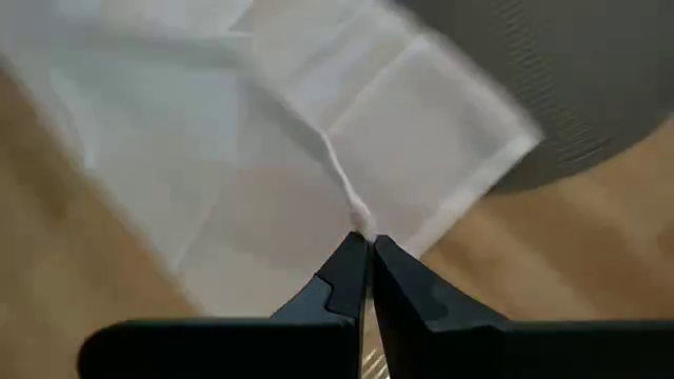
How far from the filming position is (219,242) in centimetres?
26.7

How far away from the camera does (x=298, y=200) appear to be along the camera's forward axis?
0.857ft

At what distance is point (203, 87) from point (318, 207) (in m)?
0.140

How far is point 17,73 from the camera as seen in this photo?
0.316 meters

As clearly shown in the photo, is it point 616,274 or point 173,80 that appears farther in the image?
point 173,80

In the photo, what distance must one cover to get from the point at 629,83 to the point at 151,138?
1.190 ft

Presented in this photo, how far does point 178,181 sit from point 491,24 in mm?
271

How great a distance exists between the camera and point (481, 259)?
0.779ft

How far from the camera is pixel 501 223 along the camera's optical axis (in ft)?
0.779

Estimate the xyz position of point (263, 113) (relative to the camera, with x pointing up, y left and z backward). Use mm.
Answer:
(62, 58, -272)

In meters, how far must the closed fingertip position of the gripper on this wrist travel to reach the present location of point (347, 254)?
0.024

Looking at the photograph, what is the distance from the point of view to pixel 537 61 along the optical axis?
0.798 feet

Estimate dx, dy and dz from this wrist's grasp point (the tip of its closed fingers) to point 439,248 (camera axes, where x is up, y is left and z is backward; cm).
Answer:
(-2.3, -6.2, -13.4)

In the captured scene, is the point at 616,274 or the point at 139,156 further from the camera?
the point at 139,156

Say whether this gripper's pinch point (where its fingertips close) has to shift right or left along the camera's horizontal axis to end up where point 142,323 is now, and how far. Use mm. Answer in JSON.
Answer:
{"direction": "left", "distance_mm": 31}

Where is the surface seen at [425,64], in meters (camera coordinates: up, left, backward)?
(0.095, -0.067, -0.256)

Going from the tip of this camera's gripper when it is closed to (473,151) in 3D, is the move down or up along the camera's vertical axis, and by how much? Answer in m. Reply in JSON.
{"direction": "up", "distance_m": 0.047}

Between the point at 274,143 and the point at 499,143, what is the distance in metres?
0.167

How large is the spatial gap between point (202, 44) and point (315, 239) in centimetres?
19.0

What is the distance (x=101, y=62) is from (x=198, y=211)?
0.167 m

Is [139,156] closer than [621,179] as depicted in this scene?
No

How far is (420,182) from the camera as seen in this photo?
0.816ft

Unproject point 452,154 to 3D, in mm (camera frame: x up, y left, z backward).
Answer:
(27, -83, -247)

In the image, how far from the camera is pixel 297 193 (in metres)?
0.262

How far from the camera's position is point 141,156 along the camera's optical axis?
0.286 meters
